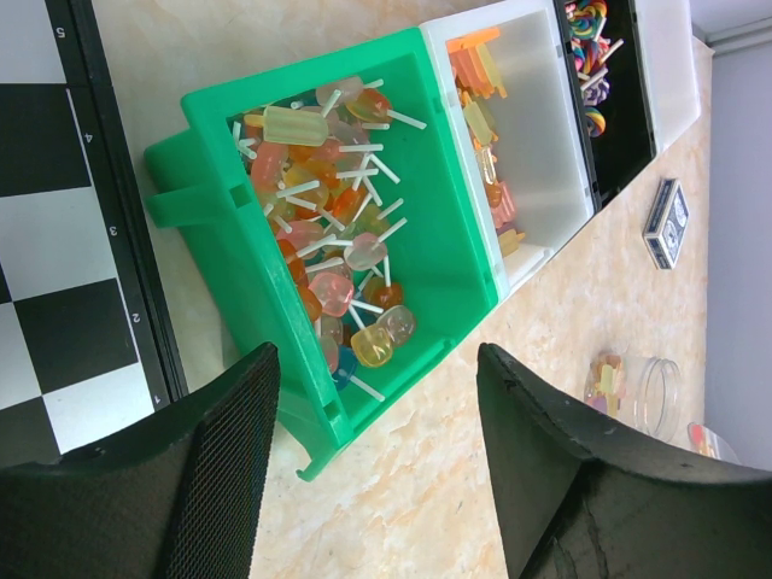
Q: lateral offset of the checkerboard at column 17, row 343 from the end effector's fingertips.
Left: 12.8 cm.
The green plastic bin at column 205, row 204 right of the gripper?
No.
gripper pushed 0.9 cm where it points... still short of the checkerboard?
Yes.
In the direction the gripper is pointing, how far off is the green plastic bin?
6.0 cm.
